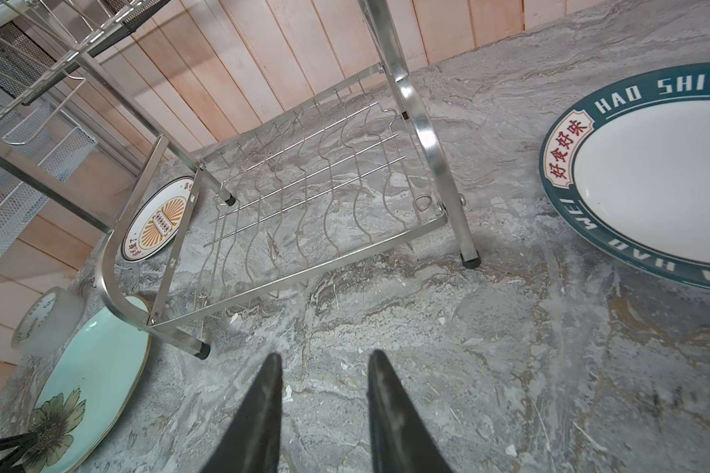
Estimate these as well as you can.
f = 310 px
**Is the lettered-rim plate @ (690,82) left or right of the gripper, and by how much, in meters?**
right 0.318 meters

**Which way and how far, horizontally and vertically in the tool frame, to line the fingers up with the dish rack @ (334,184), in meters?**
right 0.019 meters and down 0.101 meters

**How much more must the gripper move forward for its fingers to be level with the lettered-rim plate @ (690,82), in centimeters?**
approx. 21.3 centimeters

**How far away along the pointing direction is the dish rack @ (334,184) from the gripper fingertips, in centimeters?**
approx. 32.9 centimeters

